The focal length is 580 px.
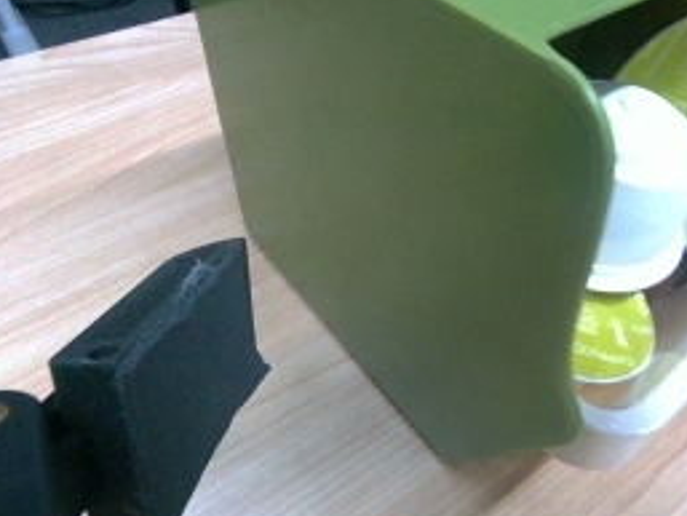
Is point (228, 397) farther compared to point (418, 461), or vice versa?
point (418, 461)

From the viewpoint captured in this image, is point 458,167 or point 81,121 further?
point 81,121

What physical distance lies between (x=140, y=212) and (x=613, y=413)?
0.648ft

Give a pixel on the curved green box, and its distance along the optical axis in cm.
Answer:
(394, 188), 11.8 cm

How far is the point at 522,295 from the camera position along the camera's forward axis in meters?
0.096

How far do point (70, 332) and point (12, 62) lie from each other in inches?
7.57

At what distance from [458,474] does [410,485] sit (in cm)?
1.4

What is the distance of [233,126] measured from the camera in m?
0.186

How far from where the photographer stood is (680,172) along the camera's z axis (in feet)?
0.388

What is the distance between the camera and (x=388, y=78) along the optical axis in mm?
102

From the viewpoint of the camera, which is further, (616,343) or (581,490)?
(581,490)

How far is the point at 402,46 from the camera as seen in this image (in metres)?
0.094

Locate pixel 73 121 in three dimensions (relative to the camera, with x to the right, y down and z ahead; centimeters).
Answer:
(-12.4, -6.4, 29.0)

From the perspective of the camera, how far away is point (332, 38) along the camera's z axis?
0.368ft

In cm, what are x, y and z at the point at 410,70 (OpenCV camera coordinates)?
(1.1, -3.1, 9.5)

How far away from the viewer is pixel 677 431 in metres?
0.167

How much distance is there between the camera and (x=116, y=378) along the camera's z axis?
0.067 meters

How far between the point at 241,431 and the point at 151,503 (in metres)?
0.109
